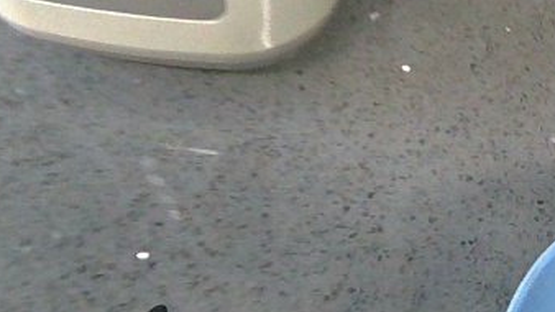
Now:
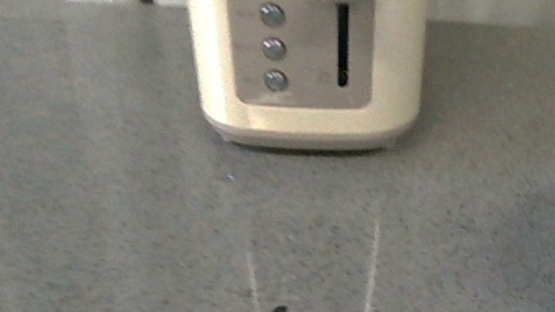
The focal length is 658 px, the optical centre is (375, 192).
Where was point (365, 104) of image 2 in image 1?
[217, 13]
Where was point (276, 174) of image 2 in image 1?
[98, 100]
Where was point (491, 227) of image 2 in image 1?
[406, 246]
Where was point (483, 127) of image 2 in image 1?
[453, 20]
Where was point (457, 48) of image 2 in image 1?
out of view
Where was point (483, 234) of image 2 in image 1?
[389, 259]
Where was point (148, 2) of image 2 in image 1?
out of view
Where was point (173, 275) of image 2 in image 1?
out of view
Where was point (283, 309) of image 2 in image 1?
on the gripper
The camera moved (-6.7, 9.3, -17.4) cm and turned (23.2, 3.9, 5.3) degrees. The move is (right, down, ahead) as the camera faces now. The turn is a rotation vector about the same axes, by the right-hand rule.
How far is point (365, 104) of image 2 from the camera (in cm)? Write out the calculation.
Same point in image 1: (217, 13)
Lens distortion: small
With the camera's turn undone = (217, 13) rotated by (-23.2, -3.9, -5.3) degrees = (169, 301)
Shift in y = 301 - 104 = 197 px
Pixels from centre = 301 - 192 = 109 px
Depth = (focal length * move down - pixels from centre * move ahead) / shift = (658 * 9.3 - 109 * (-17.4)) / 197 = (6119.4 - (-1896.6)) / 197 = 8016 / 197 = 40.7 cm
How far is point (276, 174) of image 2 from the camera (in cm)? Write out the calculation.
Same point in image 1: (98, 100)
Lens distortion: small
With the camera's turn undone = (98, 100) rotated by (-23.2, -3.9, -5.3) degrees = (37, 403)
Shift in x = 37 - 276 = -239 px
Pixels from centre = 37 - 375 = -338 px
Depth = (focal length * move right - pixels from centre * move ahead) / shift = (658 * (-6.7) - (-338) * (-17.4)) / (-239) = (-4408.6 - 5881.2) / (-239) = -10289.8 / (-239) = 43.1 cm
